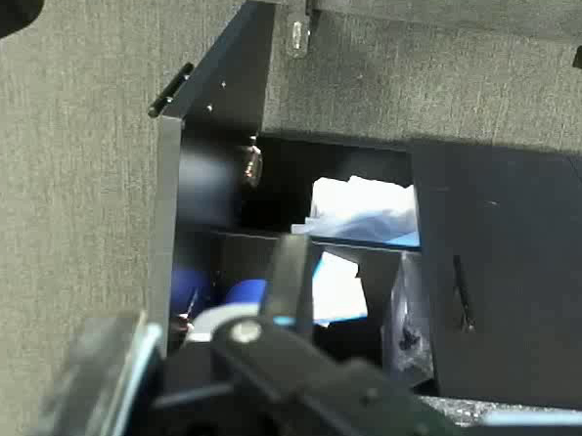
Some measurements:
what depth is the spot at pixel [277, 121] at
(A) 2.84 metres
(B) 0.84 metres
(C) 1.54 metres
C
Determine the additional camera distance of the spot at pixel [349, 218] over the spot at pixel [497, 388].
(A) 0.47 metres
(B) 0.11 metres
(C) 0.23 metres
A
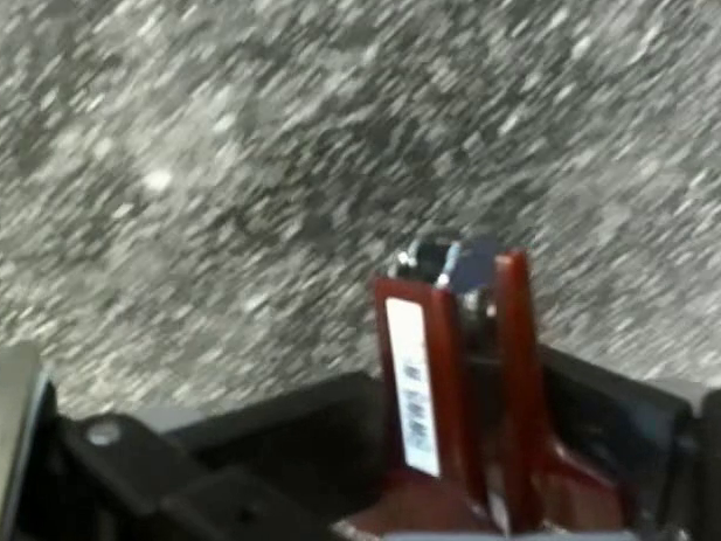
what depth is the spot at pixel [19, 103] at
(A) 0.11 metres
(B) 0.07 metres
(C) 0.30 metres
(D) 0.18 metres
D
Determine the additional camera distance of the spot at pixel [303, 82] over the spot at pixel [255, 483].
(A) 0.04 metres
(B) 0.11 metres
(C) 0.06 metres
B
